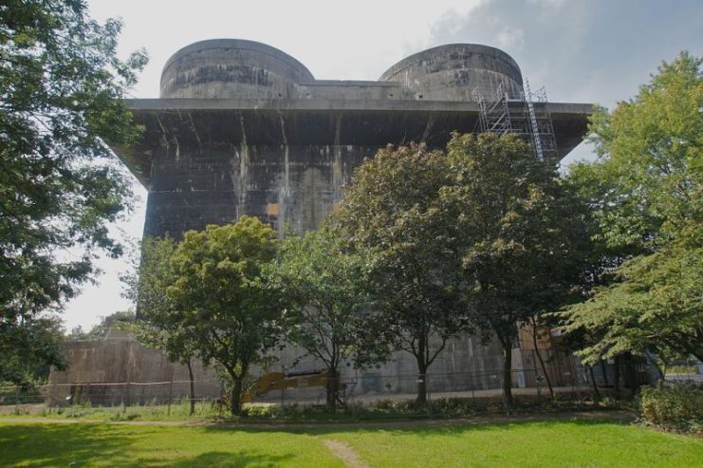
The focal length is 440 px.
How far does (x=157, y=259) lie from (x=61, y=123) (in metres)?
9.05

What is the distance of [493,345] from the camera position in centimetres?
2623

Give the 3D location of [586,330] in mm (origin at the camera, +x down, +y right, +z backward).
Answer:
(3830, 9313, -17547)

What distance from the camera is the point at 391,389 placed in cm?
2439

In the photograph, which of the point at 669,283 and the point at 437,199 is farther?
the point at 437,199

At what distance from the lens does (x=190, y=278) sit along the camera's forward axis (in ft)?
53.6

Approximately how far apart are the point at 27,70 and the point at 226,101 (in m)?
18.7

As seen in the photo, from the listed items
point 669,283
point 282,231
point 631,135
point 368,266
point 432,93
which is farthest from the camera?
point 432,93

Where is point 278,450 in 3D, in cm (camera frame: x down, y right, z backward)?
(499, -169, -1023)

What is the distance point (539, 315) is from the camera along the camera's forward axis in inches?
678

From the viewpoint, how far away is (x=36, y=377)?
32688 mm

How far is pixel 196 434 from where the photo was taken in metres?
13.0

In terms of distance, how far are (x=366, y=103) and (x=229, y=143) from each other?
10.4 meters

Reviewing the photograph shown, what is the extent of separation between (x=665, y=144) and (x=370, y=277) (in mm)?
13885

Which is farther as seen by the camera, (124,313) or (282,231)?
(282,231)

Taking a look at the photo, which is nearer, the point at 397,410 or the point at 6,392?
the point at 397,410

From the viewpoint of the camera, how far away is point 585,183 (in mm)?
20000

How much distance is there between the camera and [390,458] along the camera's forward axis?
917cm

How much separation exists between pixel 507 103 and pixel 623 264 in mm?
18182

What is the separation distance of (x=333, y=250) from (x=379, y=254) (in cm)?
192

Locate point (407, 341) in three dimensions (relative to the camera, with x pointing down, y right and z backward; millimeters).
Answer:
(4523, 2362, -18703)

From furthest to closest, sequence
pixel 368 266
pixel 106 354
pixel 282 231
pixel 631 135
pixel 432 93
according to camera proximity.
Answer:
pixel 432 93 > pixel 282 231 > pixel 106 354 > pixel 631 135 > pixel 368 266

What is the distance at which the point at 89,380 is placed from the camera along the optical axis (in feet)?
77.7
